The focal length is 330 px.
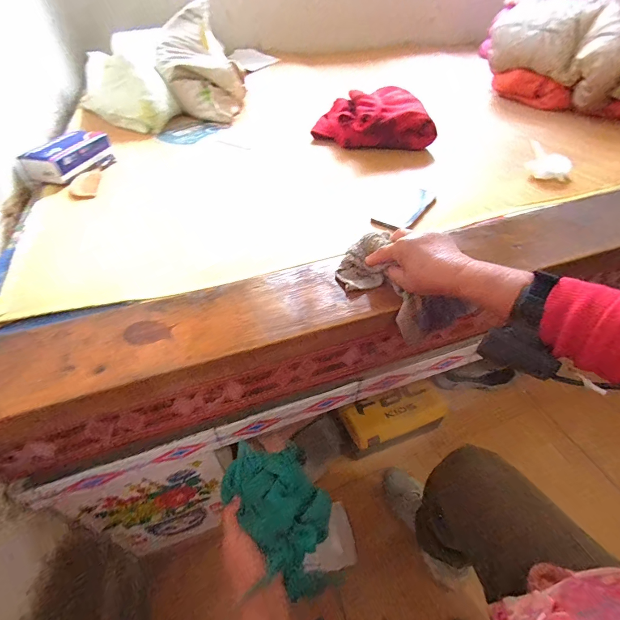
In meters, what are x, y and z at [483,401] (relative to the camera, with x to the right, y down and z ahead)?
(0.522, 0.274, 1.001)

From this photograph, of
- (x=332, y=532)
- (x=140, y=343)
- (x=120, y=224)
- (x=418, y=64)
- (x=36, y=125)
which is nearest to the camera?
(x=140, y=343)

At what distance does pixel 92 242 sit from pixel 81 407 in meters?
0.363

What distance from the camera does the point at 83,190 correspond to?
27.31 inches

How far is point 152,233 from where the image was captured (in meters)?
0.699

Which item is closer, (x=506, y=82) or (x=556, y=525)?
(x=556, y=525)

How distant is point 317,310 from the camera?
1.422 feet

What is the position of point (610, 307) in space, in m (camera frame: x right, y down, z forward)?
(0.260, -0.002, 0.288)

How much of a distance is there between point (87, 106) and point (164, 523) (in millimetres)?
1293

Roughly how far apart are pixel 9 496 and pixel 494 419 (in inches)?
43.43

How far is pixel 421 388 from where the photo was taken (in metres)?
1.006

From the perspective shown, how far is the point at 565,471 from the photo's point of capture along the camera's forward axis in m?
0.996

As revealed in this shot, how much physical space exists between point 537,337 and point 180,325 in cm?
39.5

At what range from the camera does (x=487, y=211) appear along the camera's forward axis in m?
0.658

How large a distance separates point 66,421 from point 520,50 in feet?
5.276

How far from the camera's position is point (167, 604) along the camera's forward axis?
75.9 cm

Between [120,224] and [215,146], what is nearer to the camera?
[120,224]

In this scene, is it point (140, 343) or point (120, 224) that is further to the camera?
point (120, 224)

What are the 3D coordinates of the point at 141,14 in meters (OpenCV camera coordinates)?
(-0.908, -1.586, 1.790)

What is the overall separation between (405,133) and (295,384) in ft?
2.307

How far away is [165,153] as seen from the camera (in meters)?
0.885

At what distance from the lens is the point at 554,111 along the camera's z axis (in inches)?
44.77

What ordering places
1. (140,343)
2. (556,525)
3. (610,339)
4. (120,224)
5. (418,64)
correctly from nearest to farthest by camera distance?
1. (610,339)
2. (140,343)
3. (556,525)
4. (120,224)
5. (418,64)
